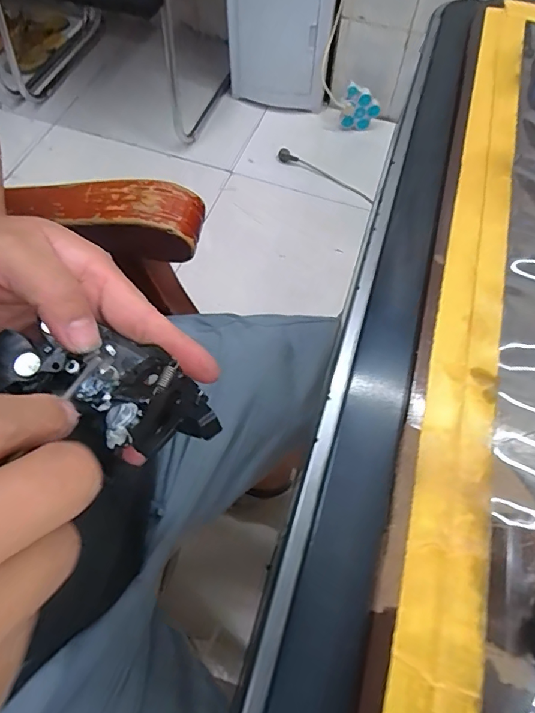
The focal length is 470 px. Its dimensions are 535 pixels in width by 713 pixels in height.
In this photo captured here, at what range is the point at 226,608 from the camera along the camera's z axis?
904 millimetres

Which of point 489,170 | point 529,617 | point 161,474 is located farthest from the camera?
point 161,474

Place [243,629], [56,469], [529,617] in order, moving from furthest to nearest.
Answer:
[243,629]
[529,617]
[56,469]

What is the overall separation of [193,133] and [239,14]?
36.8cm

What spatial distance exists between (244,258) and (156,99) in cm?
109.2

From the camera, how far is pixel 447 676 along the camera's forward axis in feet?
0.602

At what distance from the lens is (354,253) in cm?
126.5

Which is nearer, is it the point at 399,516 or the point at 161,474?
the point at 399,516

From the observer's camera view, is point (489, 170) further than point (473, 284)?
Yes

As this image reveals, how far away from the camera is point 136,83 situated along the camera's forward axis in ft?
6.302

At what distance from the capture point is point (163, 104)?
1.866 meters

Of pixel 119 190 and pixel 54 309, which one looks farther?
pixel 119 190

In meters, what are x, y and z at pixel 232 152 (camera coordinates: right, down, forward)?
(-0.123, -0.717, 1.602)

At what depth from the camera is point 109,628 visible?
1.189 feet

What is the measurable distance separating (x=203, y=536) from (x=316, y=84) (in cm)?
135.7

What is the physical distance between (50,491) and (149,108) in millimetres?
2063

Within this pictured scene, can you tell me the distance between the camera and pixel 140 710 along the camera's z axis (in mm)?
364

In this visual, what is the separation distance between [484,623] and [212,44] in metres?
2.126

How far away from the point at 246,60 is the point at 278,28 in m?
0.147

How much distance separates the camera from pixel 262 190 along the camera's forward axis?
138.6cm

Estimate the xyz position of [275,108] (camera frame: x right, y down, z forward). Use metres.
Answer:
(0.027, -0.847, 1.547)

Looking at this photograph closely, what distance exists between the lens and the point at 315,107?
151.6cm

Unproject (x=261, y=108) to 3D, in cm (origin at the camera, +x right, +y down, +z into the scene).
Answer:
(-2.2, -84.8, 155.4)
